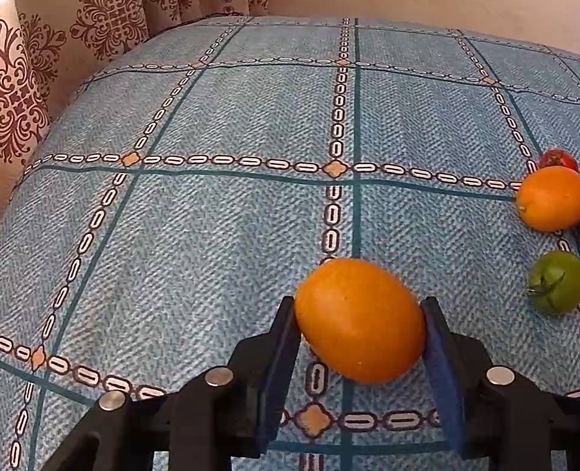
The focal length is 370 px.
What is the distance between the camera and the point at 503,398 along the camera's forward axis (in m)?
0.065

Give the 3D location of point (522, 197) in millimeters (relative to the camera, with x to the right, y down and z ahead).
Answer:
(120, -19, 163)

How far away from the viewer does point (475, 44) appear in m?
0.324

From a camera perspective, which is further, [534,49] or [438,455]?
[534,49]

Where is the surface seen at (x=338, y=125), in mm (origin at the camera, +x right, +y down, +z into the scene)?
(29, -69, 221)

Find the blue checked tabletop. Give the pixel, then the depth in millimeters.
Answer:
(218, 243), 171 millimeters

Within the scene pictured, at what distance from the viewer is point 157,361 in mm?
138

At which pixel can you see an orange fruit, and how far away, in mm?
[361,321], 101 mm

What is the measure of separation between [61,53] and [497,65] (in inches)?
20.40

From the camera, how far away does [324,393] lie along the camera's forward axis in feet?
0.417

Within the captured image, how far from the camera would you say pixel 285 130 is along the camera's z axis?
0.725 feet

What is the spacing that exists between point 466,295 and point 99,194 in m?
0.201

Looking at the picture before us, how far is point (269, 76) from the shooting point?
10.35 inches

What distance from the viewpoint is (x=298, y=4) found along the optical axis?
0.917 m

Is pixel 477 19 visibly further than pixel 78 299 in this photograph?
Yes

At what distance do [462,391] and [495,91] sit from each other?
270 millimetres

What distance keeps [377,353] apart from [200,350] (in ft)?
0.242

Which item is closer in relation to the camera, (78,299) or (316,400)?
(316,400)

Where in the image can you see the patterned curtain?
[33,94]

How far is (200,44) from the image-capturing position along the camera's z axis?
1.084 ft
